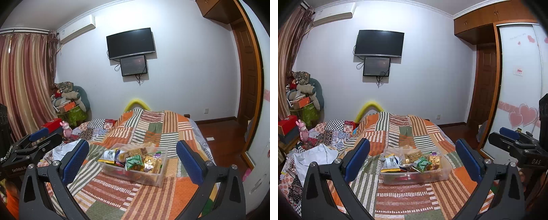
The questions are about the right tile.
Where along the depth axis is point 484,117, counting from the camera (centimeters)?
180 centimeters.
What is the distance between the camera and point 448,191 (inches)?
11 inches.
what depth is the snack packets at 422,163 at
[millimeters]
316 millimeters.
